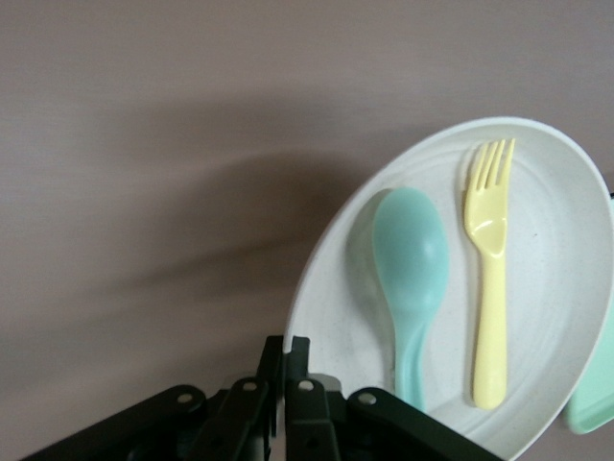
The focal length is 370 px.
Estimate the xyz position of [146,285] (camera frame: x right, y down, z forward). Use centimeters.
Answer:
(-9.5, 3.0, 21.5)

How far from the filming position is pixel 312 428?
0.297 ft

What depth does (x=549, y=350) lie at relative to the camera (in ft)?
0.718

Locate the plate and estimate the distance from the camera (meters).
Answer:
(567, 287), 0.211 meters

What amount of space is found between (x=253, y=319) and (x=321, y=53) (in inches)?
6.72

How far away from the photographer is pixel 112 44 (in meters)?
0.183

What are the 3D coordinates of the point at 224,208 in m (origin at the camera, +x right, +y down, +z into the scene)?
(-0.050, -0.015, 0.221)

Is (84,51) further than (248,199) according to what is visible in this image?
No

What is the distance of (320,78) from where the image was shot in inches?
8.82

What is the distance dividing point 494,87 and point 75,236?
0.960 feet

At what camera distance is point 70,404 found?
212 millimetres

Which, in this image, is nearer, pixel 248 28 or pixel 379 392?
pixel 379 392

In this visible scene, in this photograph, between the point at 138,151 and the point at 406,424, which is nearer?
the point at 406,424

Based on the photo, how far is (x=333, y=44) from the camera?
8.76 inches

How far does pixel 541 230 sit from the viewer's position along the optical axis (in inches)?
7.82

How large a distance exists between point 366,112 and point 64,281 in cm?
20.3

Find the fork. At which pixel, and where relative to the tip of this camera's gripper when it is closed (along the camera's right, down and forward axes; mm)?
(490,279), offset (105, -39, 29)

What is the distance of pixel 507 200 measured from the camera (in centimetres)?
17.9

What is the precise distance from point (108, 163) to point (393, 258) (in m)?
0.153
